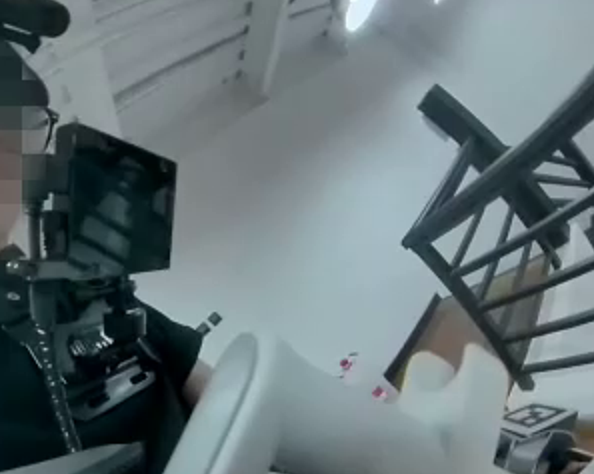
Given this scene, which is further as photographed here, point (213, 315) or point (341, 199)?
point (341, 199)

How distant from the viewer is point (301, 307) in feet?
7.84

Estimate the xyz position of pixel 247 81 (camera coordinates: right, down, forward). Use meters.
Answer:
(-0.418, -1.638, 3.143)

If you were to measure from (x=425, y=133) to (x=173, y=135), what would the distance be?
2.90 metres

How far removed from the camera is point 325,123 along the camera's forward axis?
3.33 m

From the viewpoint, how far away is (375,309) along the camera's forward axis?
260.7 centimetres

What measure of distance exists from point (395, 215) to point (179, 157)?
2.06 m

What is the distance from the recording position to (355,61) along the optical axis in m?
4.09

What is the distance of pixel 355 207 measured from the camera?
116.95 inches

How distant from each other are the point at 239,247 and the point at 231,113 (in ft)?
4.77

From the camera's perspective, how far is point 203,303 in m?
2.15

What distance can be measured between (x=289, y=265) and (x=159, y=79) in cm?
183.9

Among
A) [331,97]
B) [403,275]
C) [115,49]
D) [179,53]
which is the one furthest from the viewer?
[331,97]

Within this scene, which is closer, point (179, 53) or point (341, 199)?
point (179, 53)

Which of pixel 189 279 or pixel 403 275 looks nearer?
pixel 189 279

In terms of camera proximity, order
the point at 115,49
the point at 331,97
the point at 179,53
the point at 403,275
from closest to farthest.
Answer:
the point at 115,49 < the point at 179,53 < the point at 403,275 < the point at 331,97

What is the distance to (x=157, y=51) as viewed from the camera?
204.2 cm

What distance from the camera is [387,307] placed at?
2.66m

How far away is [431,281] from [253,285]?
5.580 ft

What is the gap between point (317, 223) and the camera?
2.76m

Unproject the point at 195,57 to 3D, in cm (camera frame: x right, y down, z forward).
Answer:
(-73.8, -157.9, 242.6)

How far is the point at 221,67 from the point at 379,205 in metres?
1.95

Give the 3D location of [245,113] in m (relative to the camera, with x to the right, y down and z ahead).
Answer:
(-0.453, -1.254, 3.063)
